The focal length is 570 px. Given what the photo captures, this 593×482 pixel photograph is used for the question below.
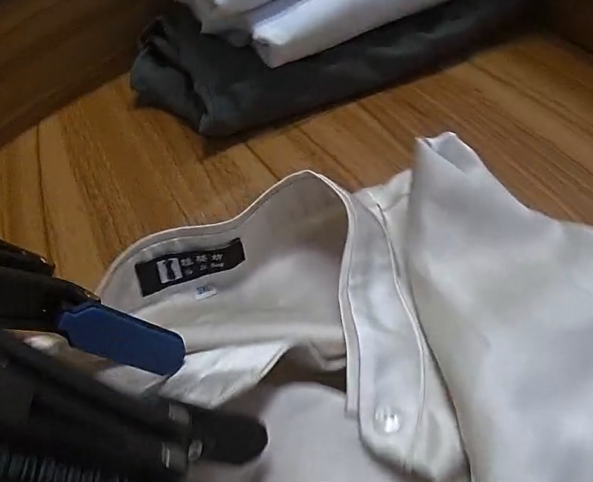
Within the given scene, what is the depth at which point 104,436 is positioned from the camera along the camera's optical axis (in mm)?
141

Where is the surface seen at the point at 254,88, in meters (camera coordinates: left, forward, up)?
(0.034, 0.405, 0.111)

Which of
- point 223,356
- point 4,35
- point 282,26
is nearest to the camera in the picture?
point 223,356

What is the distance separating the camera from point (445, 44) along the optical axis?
1.383 feet

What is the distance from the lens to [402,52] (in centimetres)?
41.5

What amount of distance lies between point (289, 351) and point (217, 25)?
0.911 ft

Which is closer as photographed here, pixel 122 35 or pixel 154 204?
pixel 154 204

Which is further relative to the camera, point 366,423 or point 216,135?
point 216,135

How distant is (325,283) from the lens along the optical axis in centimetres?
28.5

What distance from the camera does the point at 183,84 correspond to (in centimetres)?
45.9

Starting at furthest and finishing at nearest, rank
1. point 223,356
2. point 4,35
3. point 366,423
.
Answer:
point 4,35, point 223,356, point 366,423

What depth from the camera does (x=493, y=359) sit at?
0.717ft

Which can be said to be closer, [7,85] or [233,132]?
[233,132]

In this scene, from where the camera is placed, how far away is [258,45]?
38.8cm

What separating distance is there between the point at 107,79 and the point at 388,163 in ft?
1.135

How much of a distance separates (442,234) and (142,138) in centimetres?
28.6

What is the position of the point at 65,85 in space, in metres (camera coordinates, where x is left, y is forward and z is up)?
(0.242, 0.540, 0.166)

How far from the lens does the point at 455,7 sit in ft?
1.376

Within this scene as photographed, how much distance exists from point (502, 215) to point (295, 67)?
0.672 feet

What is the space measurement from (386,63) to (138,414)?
0.336 meters

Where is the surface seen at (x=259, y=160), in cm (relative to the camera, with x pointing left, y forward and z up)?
(2.7, 39.7, 5.7)

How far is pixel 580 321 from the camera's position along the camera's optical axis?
0.225 m

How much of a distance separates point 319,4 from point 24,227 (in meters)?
0.276
